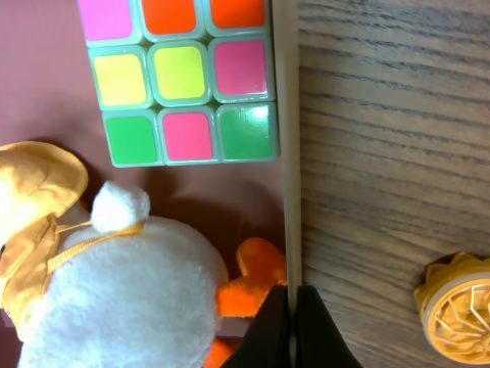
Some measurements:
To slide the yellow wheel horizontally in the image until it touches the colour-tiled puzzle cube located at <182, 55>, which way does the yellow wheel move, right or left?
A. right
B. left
B
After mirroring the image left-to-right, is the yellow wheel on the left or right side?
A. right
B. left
B
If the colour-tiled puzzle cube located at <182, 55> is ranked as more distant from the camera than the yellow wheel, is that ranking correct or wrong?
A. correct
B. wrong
B
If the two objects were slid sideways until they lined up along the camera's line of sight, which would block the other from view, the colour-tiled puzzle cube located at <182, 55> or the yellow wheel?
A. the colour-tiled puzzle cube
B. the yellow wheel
A
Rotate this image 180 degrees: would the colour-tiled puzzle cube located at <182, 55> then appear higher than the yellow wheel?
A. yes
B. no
B
